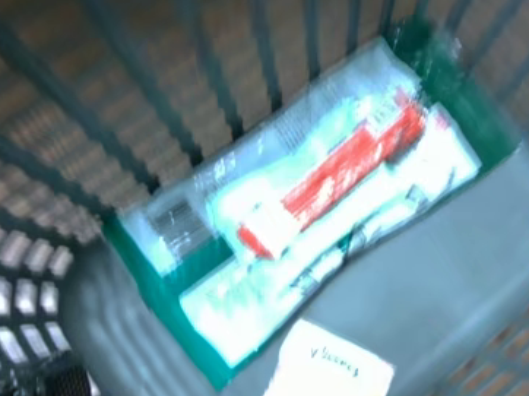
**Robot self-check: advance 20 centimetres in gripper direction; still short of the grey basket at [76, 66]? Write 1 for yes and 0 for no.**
0

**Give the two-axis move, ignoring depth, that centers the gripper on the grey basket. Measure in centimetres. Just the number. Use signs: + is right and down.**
-11.3, -3.7

